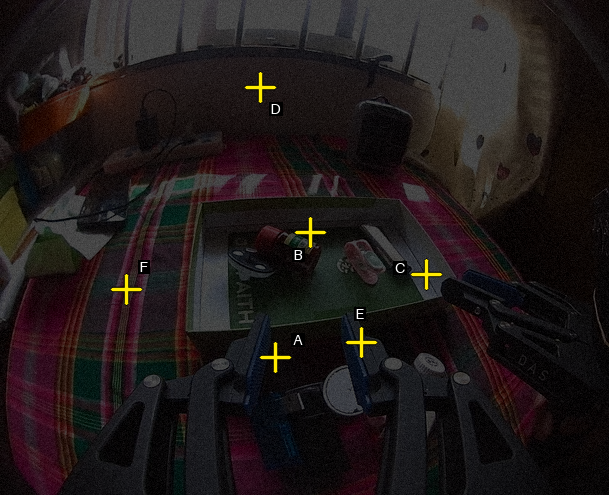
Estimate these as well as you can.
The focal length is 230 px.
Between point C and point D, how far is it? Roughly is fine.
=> 50 centimetres
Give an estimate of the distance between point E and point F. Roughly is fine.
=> 22 centimetres
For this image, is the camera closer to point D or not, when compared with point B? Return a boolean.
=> false
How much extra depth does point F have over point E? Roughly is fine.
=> 9 centimetres
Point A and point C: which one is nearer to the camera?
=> point A
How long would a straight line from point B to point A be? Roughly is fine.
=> 15 centimetres
